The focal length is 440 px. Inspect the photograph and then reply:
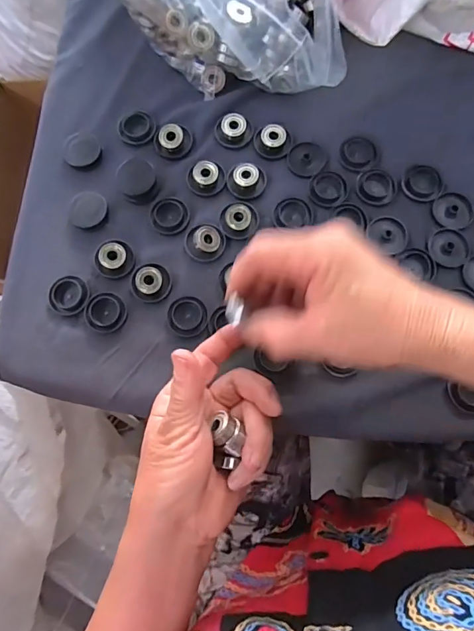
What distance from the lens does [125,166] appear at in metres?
0.382

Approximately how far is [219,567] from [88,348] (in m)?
0.235

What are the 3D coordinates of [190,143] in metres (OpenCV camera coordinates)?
(-0.041, -0.153, 0.389)

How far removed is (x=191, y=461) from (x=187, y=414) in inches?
1.08

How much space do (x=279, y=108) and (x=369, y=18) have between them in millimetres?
106

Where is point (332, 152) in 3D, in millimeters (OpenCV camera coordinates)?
(83, -142, 383)

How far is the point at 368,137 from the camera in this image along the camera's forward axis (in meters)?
0.384

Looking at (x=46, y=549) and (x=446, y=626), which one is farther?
(x=46, y=549)

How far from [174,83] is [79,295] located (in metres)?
0.218

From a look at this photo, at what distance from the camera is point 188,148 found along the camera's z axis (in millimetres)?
390

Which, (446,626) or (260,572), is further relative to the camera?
(260,572)

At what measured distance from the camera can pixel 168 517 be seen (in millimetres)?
255

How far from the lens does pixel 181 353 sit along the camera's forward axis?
0.251 meters

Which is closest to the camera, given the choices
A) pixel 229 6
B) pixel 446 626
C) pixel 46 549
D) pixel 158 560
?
pixel 446 626

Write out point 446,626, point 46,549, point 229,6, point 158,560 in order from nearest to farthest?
point 446,626, point 158,560, point 229,6, point 46,549

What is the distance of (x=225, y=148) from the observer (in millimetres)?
391

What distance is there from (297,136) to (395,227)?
0.385 feet

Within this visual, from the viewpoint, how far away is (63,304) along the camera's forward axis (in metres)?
0.359

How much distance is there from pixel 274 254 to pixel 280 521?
0.278m

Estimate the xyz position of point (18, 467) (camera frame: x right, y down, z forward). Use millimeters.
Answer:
(-226, 157, 452)

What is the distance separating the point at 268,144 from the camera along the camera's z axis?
0.383 meters

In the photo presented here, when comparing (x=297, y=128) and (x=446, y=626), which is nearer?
(x=446, y=626)

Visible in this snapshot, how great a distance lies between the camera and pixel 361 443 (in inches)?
30.60
